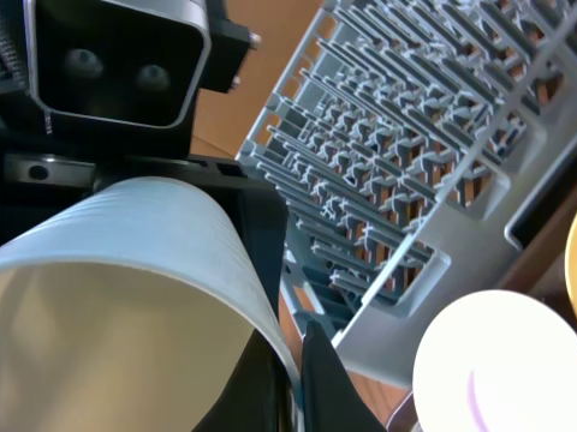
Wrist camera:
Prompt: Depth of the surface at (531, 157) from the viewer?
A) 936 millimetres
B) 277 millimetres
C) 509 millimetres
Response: B

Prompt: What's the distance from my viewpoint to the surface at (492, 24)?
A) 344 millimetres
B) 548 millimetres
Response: A

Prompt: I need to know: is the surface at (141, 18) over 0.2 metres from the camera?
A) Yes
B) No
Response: B

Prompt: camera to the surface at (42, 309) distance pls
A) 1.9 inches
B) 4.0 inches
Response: B

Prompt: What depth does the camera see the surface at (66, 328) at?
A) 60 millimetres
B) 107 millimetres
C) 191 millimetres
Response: B

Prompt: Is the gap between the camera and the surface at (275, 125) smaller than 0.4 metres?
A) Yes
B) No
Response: B

